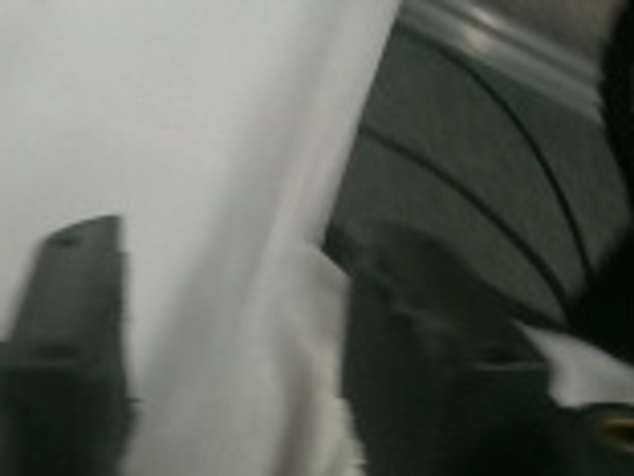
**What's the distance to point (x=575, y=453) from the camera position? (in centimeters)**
About 7.1 cm.

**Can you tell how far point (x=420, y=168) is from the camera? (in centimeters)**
About 109.5 cm.

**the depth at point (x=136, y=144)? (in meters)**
About 0.169 m.

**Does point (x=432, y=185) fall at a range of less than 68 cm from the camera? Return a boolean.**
False

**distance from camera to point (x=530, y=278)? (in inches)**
About 41.7 in.

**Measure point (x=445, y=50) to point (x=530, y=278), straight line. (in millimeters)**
About 338 mm.

